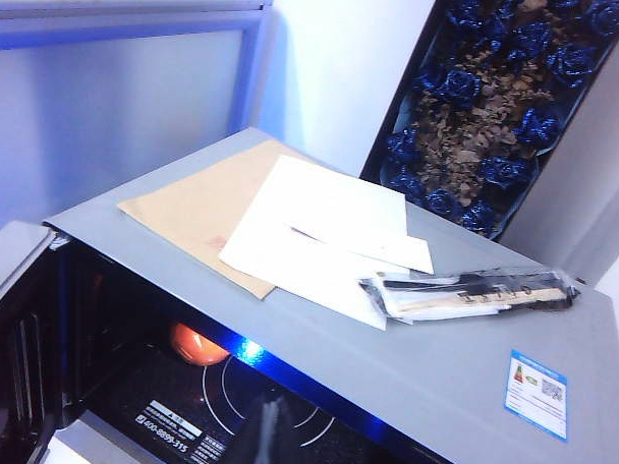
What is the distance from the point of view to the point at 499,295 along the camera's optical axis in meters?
0.397

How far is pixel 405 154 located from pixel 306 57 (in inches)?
11.42

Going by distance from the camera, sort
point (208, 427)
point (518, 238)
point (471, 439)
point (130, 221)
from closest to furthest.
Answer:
point (471, 439)
point (130, 221)
point (208, 427)
point (518, 238)

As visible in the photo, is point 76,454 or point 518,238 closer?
point 76,454

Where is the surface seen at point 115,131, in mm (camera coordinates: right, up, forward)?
(-259, 134, 621)

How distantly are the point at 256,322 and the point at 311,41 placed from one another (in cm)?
61.2

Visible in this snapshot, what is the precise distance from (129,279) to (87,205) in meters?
0.080

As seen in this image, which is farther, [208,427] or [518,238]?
[518,238]

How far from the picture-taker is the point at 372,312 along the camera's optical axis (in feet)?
1.159

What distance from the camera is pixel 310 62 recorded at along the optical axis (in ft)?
2.644

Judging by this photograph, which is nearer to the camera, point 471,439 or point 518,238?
point 471,439

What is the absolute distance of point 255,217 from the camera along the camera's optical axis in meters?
0.410

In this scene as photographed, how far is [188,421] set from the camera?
48.0cm

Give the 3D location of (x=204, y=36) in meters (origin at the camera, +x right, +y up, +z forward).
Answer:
(-0.153, 0.285, 0.673)

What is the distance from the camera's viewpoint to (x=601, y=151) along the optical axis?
65.2cm

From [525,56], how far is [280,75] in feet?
1.391

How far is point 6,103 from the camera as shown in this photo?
1.539 ft

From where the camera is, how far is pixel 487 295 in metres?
0.395

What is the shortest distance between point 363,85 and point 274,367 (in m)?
0.590

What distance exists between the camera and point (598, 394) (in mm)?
353

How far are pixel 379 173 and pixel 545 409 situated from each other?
1.311 ft

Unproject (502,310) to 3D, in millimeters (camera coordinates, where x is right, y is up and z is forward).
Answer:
(164, -67, 396)

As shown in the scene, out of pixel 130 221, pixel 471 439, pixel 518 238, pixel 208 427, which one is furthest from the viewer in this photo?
pixel 518 238
